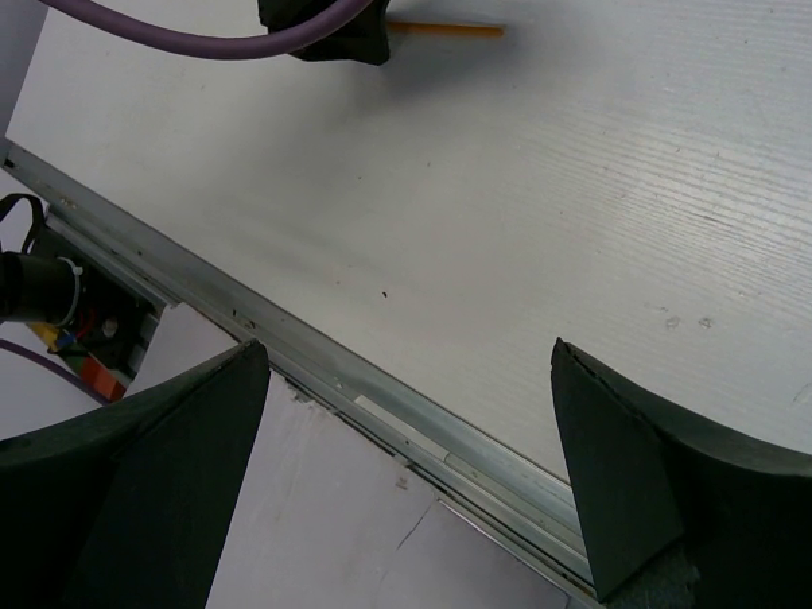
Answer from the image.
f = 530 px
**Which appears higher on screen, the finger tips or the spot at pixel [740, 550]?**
In the image, the finger tips appear higher than the spot at pixel [740, 550].

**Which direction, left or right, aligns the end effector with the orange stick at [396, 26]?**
Looks like left.

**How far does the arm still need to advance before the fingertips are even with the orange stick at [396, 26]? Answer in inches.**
The orange stick at [396, 26]: 11.7 in.

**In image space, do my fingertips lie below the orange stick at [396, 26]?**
Yes.

